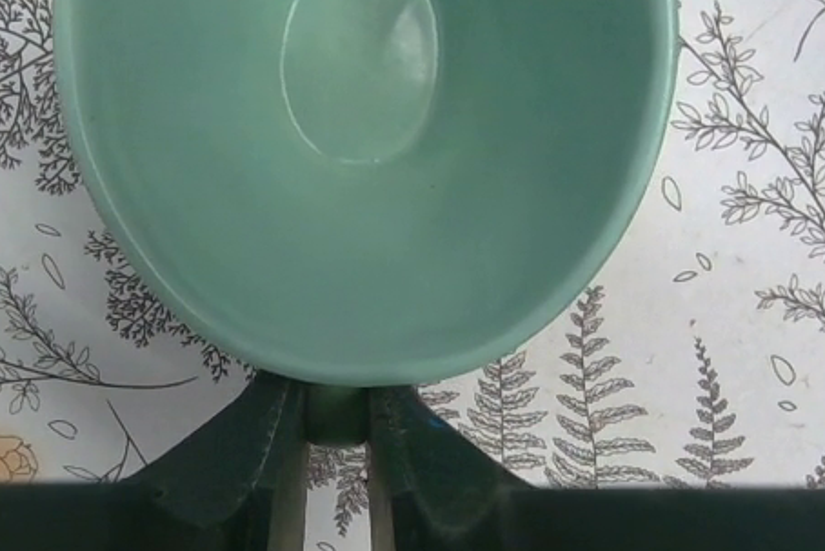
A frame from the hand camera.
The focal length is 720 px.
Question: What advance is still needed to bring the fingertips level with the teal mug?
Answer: 49mm ahead.

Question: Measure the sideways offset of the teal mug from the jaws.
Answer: Probably 5mm right.

